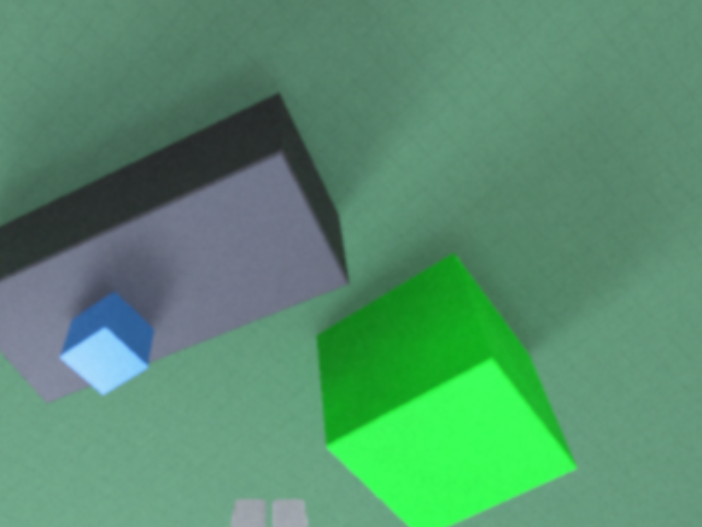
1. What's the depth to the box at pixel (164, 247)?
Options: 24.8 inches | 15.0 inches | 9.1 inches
9.1 inches
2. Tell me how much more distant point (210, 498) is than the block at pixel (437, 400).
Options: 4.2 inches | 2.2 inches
4.2 inches
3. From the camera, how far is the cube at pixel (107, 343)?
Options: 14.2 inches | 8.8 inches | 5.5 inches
8.8 inches
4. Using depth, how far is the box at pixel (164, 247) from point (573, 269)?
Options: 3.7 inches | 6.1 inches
6.1 inches
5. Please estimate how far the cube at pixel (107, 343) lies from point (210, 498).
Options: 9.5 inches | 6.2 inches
6.2 inches
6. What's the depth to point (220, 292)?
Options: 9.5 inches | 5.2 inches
9.5 inches
